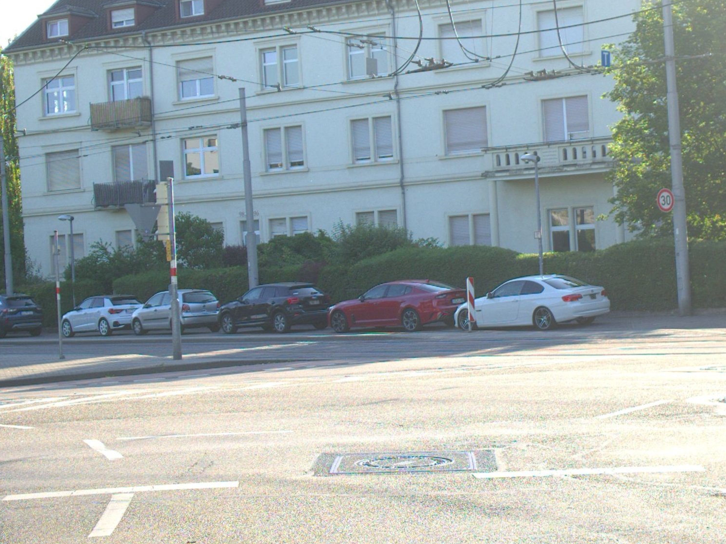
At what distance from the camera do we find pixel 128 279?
63.4m

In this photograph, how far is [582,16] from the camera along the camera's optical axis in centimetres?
6567

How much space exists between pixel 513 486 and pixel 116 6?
226 ft

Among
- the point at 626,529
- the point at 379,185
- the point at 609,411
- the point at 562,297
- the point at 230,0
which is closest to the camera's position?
the point at 626,529

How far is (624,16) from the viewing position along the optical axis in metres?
64.6

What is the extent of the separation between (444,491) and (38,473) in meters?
3.46

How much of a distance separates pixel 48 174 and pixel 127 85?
6015mm

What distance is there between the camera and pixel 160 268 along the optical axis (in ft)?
205

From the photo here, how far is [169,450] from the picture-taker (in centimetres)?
1326

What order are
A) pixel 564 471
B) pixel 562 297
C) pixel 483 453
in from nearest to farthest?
pixel 564 471
pixel 483 453
pixel 562 297

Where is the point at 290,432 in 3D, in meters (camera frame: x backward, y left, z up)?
(-14.39, 0.63, -1.37)

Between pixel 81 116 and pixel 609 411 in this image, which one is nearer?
pixel 609 411

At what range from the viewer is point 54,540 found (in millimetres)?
9270

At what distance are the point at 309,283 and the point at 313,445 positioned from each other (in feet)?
125

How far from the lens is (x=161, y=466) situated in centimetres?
1217

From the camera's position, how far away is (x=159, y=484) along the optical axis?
11.3 metres

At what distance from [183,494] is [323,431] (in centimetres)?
372

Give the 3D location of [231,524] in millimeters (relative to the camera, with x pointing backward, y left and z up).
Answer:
(-9599, 759, -1445)

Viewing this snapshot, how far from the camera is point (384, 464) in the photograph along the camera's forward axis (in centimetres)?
1196

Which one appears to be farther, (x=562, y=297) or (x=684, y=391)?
(x=562, y=297)

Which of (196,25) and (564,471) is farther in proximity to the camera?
(196,25)

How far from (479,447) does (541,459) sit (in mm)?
778

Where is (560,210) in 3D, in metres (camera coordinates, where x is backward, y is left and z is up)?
(-66.25, -7.89, 2.44)
